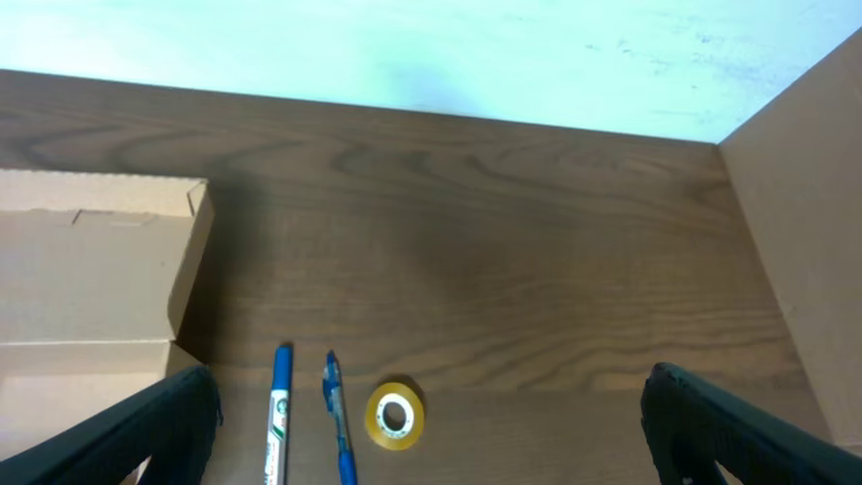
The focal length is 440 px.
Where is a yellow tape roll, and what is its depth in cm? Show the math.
Position in the image: (393, 392)
Edges: (394, 383), (394, 449)
Size in pixels = 449 − 383 = 66 px
Actual size ≈ 5.6 cm
Depth = focal length × actual size / size in pixels = 440 × 5.6 / 66 = 37.3 cm
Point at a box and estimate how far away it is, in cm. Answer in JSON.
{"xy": [103, 233], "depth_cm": 37.0}
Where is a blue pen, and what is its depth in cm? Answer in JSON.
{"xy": [333, 396], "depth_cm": 40.5}
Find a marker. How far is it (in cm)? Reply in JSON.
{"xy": [283, 369], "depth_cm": 40.2}
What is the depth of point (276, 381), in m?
0.395
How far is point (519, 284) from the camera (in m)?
0.492
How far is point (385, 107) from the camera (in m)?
0.573
